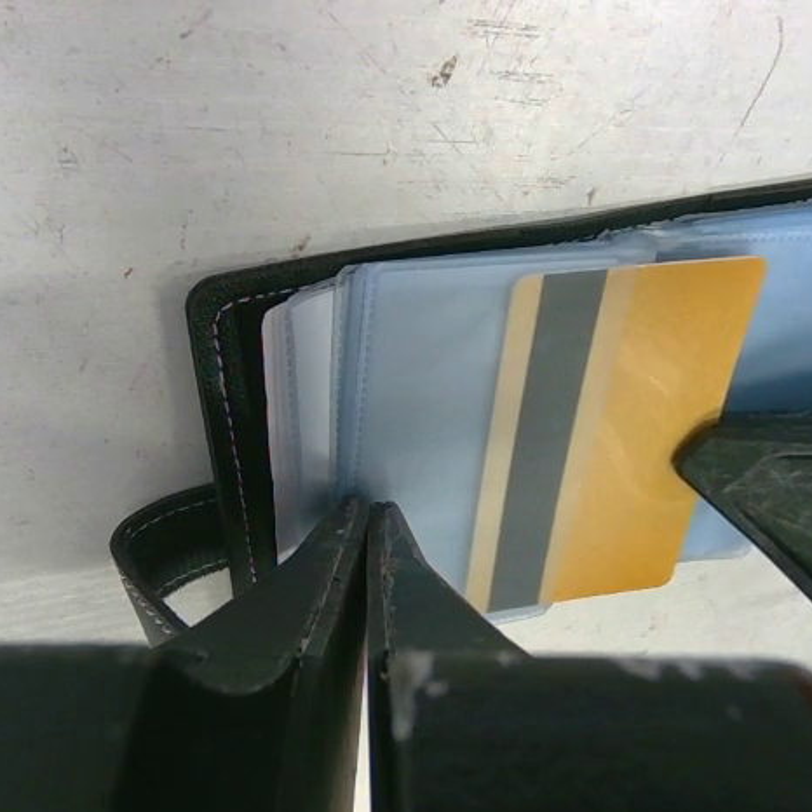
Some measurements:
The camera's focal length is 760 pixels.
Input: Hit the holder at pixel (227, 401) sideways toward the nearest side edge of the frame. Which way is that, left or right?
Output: Left
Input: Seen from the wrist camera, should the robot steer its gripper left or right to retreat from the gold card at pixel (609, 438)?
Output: Left
